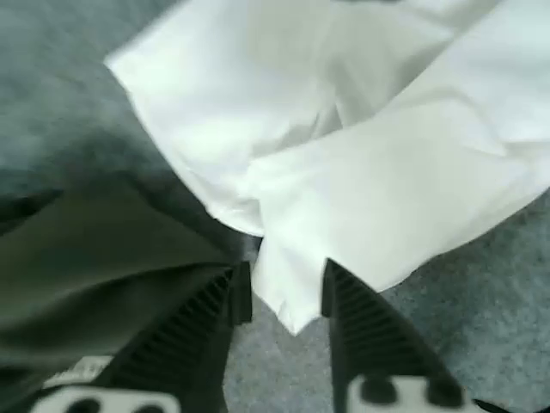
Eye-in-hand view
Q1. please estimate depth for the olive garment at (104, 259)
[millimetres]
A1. about 166 millimetres

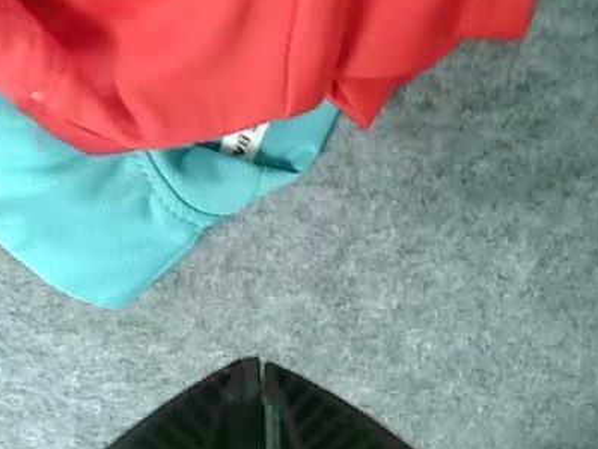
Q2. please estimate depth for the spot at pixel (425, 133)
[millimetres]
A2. about 199 millimetres

